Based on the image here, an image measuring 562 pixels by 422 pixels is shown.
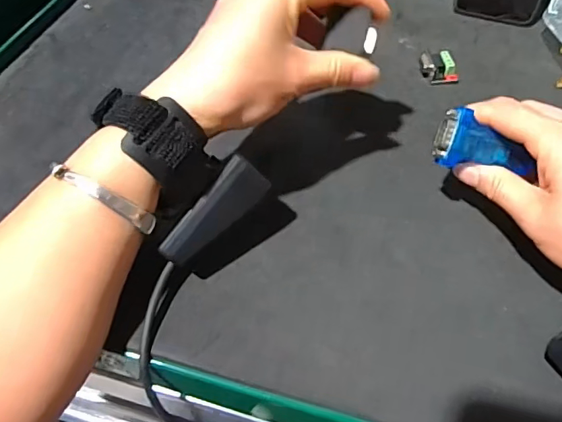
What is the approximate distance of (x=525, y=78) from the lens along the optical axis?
43.0cm

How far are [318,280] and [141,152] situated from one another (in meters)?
0.13

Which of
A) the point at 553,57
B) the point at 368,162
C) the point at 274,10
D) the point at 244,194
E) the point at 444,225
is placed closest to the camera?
the point at 274,10

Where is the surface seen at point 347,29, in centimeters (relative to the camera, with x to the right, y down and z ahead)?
(3.9, -10.6, 28.4)

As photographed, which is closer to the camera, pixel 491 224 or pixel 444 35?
pixel 491 224

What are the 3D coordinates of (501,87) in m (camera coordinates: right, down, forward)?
(0.191, -0.107, 0.419)

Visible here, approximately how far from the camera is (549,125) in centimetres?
25.7

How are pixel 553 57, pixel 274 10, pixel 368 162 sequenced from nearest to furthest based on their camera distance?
pixel 274 10
pixel 368 162
pixel 553 57

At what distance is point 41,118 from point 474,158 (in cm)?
30.3

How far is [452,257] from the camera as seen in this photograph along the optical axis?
306mm

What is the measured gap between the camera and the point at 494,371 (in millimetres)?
256

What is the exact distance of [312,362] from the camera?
0.857 feet

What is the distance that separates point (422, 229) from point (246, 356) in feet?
0.47

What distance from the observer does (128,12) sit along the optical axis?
0.44 metres

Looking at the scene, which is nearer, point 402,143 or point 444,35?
point 402,143

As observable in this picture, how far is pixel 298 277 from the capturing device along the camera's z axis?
11.55 inches

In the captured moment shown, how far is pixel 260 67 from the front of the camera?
0.24 meters

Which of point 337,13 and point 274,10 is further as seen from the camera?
point 337,13

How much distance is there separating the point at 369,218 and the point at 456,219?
0.06 meters

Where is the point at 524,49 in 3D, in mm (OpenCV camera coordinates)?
(228, -152, 456)

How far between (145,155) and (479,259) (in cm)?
21.2

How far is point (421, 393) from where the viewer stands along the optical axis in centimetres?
25.0

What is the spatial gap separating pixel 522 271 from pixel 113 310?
24.5 cm
